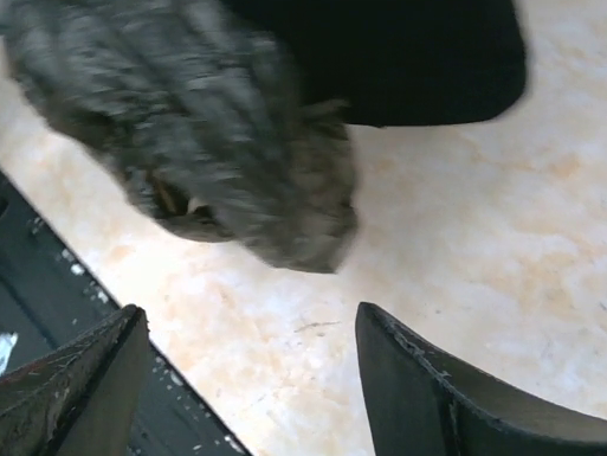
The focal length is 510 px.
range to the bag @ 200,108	15.9 centimeters
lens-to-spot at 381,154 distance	36.3 centimeters
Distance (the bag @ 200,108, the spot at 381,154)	22.1 centimeters
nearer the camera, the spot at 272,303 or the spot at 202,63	The spot at 202,63
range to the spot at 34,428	7.1 centimeters
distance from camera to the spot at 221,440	35.1 centimeters
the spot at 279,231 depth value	17.7 centimeters
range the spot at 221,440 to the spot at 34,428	30.5 centimeters
